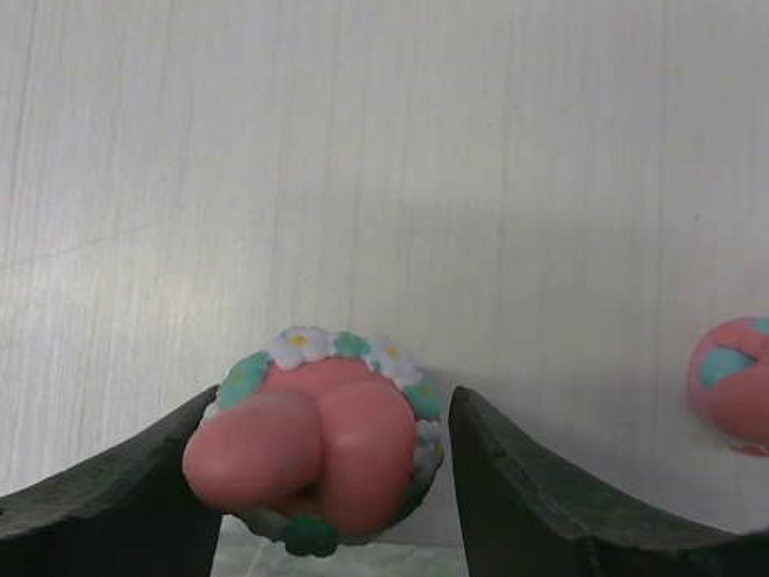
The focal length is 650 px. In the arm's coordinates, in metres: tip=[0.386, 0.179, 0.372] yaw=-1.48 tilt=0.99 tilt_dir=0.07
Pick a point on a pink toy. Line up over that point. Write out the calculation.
Pink toy: pixel (315, 445)
Spot straight below the gripper: (340, 402)
Offset right in the image ≈ -0.003 m
Offset up in the image ≈ -0.006 m
Image right, in the arm's axes = (cos(yaw), sin(yaw)) = (cos(-1.48), sin(-1.48)) = (0.091, -0.996)
Image up, in the arm's axes = (-sin(yaw), cos(yaw)) = (0.996, 0.091)
Move = offset right · image right + offset up · image up = -0.003 · (0.091, -0.996) + (-0.006) · (0.996, 0.091) = (-0.006, 0.002) m
Goal = tip + move = (0.386, 0.179) + (-0.006, 0.002) = (0.380, 0.181) m
Length of the move = √((-0.006)² + 0.002²) = 0.006 m
Lined up to begin with (within 0.02 m)? 0.006 < 0.02, so yes
